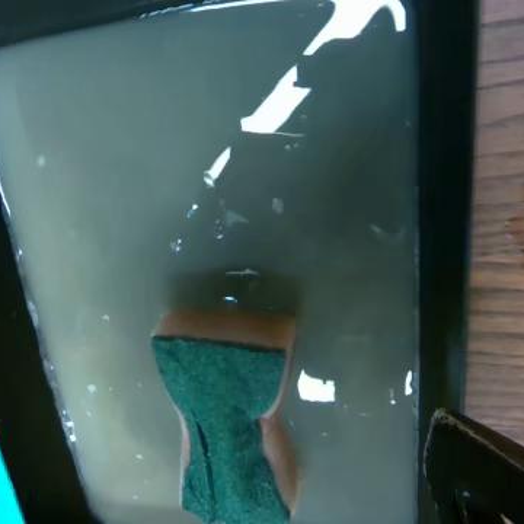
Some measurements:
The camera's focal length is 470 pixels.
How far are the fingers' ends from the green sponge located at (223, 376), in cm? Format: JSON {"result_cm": 8.7}
